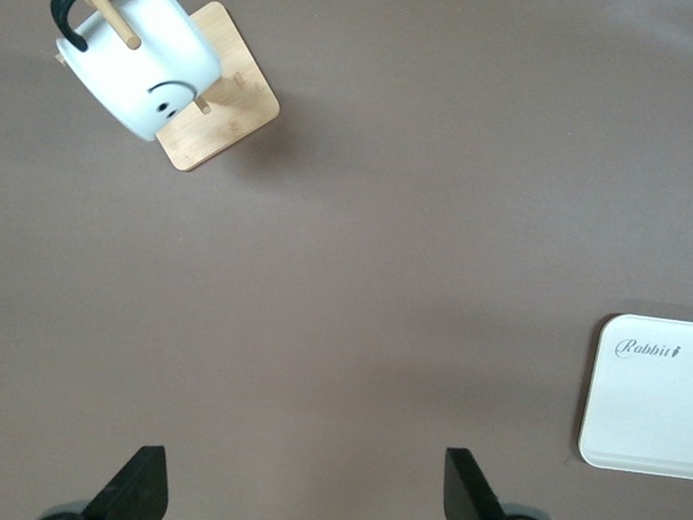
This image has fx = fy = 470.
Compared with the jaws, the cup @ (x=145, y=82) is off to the left.
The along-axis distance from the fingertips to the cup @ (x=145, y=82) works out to 18.8 centimetres.
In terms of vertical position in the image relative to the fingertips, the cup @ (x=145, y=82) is further up.
